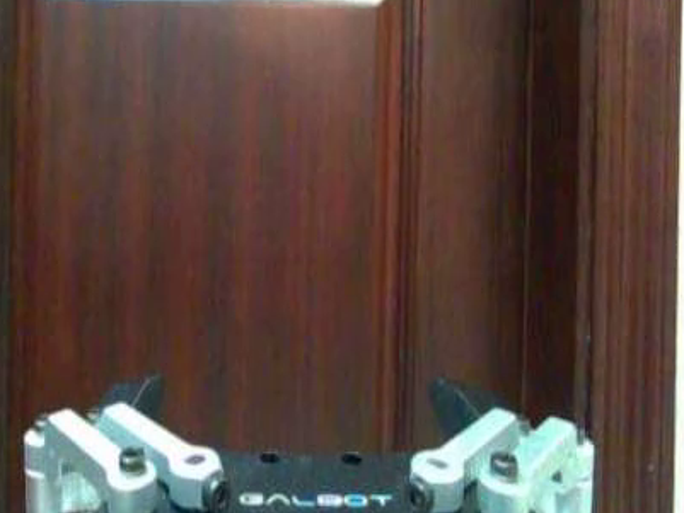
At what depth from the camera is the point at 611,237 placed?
508mm

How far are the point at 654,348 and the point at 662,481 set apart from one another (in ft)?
0.27

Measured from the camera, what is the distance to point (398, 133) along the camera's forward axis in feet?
1.95

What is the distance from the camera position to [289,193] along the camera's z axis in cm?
58.5

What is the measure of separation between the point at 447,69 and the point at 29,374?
508mm

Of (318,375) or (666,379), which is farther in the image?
(318,375)

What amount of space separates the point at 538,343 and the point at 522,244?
0.08 meters

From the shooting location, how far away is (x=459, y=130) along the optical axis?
60.1 cm

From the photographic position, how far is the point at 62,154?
1.813 feet

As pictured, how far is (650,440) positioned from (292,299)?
33.0 centimetres

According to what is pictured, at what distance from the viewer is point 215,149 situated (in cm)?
57.3

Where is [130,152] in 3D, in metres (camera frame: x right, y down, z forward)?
(-0.225, -0.082, 0.562)

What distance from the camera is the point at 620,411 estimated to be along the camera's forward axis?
0.51m

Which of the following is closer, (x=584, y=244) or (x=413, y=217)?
(x=584, y=244)

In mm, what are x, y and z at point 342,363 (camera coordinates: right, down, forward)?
(-2, 85, 599)

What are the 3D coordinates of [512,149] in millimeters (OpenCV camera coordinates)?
(176, -86, 605)

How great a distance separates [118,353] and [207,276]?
114 mm

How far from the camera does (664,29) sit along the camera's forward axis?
0.50 meters

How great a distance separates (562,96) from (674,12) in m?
0.10

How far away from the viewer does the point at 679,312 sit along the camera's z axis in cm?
53.3

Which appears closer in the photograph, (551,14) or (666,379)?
(666,379)
